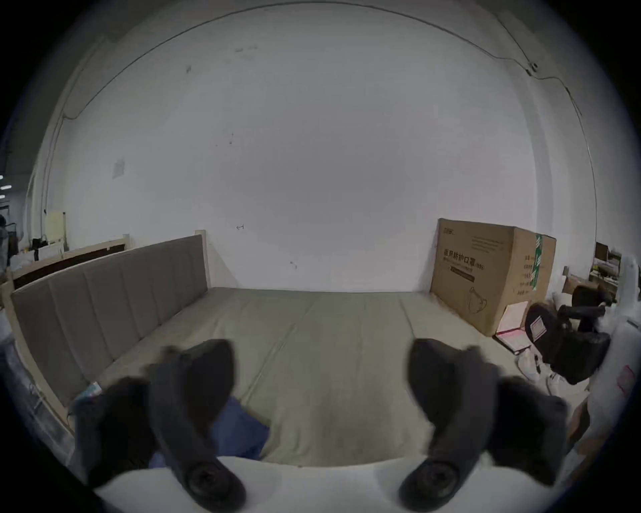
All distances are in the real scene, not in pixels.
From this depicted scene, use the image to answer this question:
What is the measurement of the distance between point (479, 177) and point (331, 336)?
1.446 metres

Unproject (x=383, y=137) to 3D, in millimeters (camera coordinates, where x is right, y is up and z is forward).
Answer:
(377, 725, 958)

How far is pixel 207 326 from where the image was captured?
27.29 inches

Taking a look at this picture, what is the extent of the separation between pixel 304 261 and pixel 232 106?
1.147 meters

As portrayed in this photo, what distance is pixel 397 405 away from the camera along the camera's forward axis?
364 mm

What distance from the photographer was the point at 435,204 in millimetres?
1046

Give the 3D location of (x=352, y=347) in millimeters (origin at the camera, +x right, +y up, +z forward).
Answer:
(111, -323, 625)

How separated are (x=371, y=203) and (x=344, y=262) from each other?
382mm

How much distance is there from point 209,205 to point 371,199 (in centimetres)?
100.0

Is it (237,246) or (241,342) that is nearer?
(241,342)

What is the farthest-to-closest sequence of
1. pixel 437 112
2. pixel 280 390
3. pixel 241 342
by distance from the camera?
pixel 437 112 → pixel 241 342 → pixel 280 390

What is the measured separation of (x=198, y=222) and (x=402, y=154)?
4.472 feet

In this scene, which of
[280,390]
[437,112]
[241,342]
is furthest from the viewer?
[437,112]

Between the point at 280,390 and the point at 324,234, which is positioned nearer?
the point at 280,390

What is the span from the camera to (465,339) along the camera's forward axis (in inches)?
23.58

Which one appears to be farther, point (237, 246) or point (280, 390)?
point (237, 246)

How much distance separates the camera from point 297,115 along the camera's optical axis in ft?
3.062

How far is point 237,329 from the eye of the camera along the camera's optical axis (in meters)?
0.701

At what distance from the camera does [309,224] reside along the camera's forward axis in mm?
1081

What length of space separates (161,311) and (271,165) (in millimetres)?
974

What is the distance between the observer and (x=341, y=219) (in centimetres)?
107.4

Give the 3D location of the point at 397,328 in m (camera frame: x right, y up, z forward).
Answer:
(0.330, -0.305, 0.741)

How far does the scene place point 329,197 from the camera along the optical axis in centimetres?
104.7
